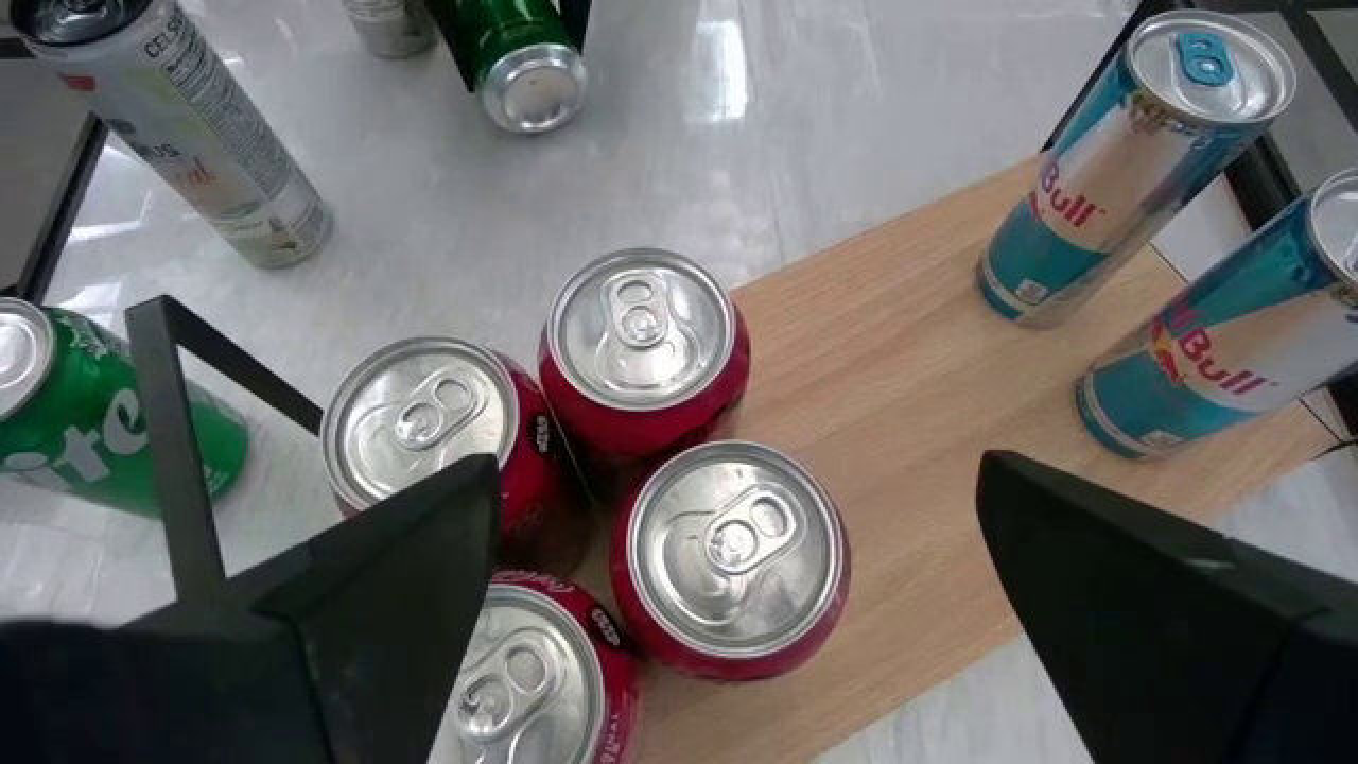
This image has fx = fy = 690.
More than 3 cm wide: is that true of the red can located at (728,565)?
yes
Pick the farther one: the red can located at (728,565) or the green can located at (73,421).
The green can is more distant.
